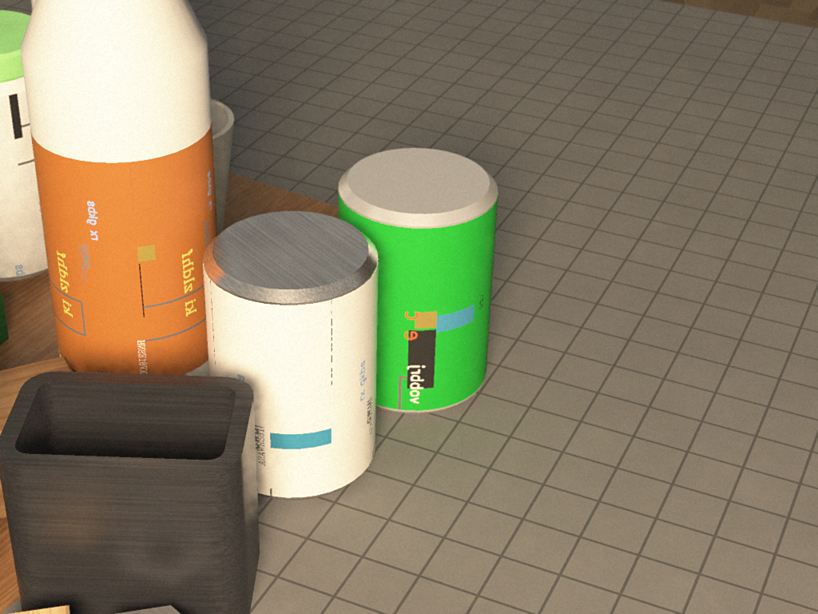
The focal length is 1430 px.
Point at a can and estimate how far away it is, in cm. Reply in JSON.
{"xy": [426, 272], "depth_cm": 64.6}
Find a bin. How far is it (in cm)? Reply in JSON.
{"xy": [132, 505], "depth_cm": 53.3}
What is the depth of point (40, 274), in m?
0.79
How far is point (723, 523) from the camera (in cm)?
63.2
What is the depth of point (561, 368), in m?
0.73
